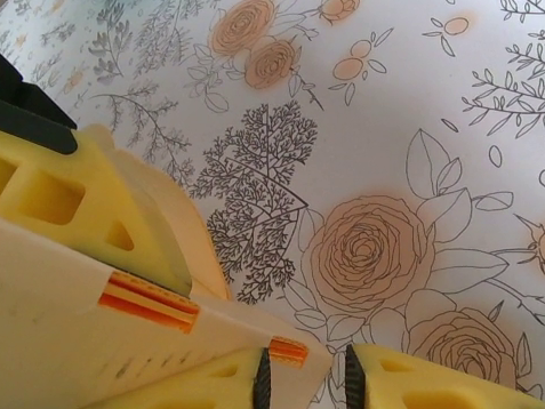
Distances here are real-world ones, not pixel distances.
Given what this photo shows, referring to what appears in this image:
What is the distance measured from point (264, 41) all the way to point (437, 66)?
91 mm

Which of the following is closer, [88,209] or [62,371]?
[62,371]

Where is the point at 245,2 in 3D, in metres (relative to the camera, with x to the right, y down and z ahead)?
(-0.015, -0.108, 0.238)

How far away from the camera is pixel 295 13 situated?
0.688 feet

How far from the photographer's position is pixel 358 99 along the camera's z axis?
165 mm

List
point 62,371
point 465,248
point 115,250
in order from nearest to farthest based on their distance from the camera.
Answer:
point 62,371 → point 115,250 → point 465,248

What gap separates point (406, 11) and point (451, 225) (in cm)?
9.5

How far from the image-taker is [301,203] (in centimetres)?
15.8

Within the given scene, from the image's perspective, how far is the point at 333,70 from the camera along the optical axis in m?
0.179

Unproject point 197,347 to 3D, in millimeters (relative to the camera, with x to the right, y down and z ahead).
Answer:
(-13, 25, 81)

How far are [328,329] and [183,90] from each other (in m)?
0.151

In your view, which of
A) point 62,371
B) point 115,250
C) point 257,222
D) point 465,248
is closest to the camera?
point 62,371

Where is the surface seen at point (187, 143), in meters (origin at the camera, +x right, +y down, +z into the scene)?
(-0.039, -0.028, 0.209)

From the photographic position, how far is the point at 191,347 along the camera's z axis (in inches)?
3.14

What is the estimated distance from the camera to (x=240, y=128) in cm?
19.4

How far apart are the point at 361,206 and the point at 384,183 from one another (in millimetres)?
10

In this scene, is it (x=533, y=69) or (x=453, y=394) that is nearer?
(x=453, y=394)

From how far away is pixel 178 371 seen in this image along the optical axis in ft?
0.261

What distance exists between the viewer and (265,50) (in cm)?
20.9

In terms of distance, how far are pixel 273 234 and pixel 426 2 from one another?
0.107 m

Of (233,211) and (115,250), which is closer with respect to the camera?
(115,250)

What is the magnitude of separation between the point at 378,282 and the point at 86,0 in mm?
358

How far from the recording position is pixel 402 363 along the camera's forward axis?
79 millimetres
